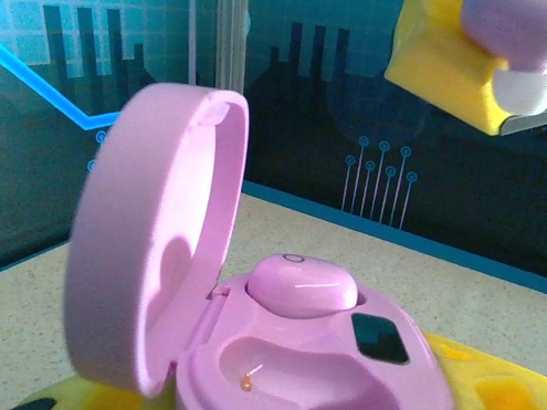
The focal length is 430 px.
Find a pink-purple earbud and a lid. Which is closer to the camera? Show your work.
Pink-purple earbud: pixel (296, 286), depth ≈ 7.6 cm
Lid: pixel (156, 212), depth ≈ 4.3 cm
Comparison: 4.3 < 7.6
Closer to the camera: lid
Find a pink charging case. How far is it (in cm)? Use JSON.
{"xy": [298, 367], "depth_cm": 6.3}
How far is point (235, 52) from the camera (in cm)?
76.1
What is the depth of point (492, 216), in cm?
65.4
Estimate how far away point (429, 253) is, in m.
0.67
